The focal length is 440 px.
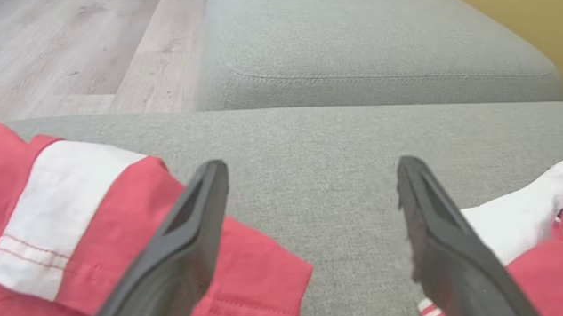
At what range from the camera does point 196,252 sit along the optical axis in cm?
8.1

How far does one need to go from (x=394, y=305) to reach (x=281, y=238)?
0.248 feet

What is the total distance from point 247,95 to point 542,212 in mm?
390

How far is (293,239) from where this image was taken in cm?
26.4

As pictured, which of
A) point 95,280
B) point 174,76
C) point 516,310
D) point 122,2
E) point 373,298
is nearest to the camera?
point 516,310

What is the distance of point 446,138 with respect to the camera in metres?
0.37

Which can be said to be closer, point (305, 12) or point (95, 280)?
point (95, 280)

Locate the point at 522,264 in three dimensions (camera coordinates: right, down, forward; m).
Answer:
(0.108, 0.048, 0.189)

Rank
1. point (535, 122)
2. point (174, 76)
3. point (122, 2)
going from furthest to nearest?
point (122, 2) > point (174, 76) > point (535, 122)

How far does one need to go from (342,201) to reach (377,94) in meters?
0.33

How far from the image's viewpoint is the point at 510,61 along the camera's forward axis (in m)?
0.63

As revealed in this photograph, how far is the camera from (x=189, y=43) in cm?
157.2

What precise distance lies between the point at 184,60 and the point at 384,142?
1.20 metres

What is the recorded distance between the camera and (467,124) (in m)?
0.39

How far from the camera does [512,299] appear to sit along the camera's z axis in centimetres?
6.6

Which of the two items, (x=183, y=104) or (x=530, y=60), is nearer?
(x=530, y=60)

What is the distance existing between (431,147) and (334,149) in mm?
81

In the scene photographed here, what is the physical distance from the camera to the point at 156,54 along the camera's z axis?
1.47m

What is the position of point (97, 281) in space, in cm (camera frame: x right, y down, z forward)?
(-7.3, 5.0, 18.0)

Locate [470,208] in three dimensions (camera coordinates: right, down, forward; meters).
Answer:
(0.127, 0.034, 0.285)

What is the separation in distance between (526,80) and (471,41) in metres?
0.10

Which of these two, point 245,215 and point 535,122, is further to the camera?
point 535,122

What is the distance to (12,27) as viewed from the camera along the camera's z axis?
5.403ft
